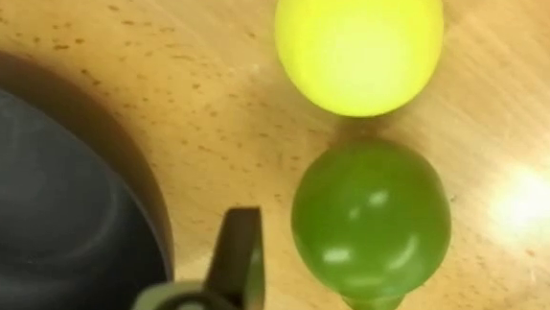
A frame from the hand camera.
Looking through the camera, the green pear at <372, 219> is about 9.8 inches away.
Looking through the camera, point <488, 191> is about 11.8 inches away.
Looking through the camera, point <229, 110> is about 11.7 inches away.
Looking through the camera, point <497, 178> is about 11.7 inches away.
Looking through the camera, point <359, 107> is about 8.9 inches away.
Looking through the camera, point <236, 238> is about 5.6 inches away.
